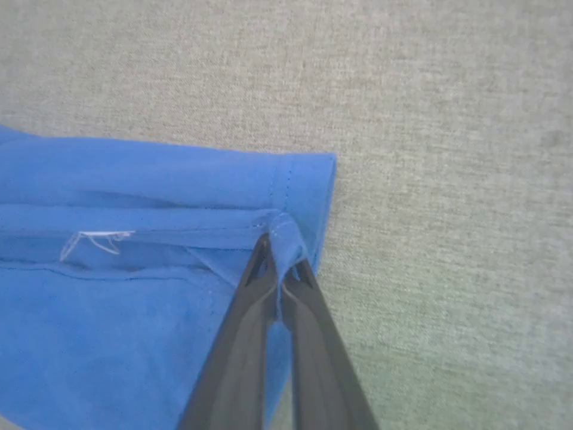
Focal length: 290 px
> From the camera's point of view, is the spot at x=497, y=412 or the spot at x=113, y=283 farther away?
the spot at x=113, y=283
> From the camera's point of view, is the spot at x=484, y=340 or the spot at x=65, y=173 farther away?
the spot at x=65, y=173
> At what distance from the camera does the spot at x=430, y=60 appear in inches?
roughly 4.4 inches
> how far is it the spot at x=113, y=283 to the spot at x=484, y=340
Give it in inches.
roughly 5.5 inches
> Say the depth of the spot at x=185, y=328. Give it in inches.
roughly 4.5 inches
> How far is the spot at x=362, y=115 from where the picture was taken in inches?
roughly 4.4 inches
